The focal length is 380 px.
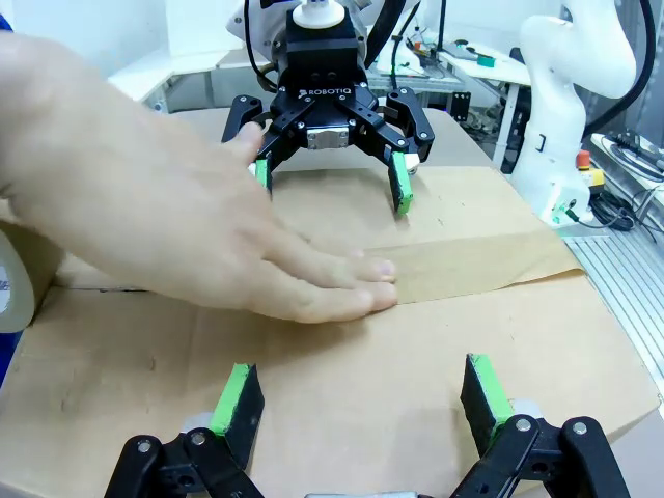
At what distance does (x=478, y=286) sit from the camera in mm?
210

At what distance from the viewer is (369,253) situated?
0.752 feet

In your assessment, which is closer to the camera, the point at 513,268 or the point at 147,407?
the point at 147,407

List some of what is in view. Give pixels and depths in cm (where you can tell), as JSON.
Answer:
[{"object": "lid", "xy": [414, 341], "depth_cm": 16.8}, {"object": "tape roll", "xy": [11, 280]}]

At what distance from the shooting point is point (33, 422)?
0.391 ft

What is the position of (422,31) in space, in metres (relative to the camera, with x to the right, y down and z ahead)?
(0.581, -1.431, 2.073)

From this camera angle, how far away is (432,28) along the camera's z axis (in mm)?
2154

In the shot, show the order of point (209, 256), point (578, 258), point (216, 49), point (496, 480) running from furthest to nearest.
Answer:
point (216, 49)
point (578, 258)
point (209, 256)
point (496, 480)

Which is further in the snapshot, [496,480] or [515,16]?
[515,16]

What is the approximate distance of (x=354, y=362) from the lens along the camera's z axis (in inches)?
6.26

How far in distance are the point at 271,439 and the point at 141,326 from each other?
0.291 ft

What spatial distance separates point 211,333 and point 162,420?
49mm

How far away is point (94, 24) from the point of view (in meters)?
1.511

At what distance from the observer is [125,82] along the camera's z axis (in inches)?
38.54

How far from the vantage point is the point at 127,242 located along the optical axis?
111 millimetres

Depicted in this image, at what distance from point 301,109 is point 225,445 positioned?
233 millimetres

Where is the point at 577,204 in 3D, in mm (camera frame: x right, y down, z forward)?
(500, -102, 650)

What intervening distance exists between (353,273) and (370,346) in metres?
0.042
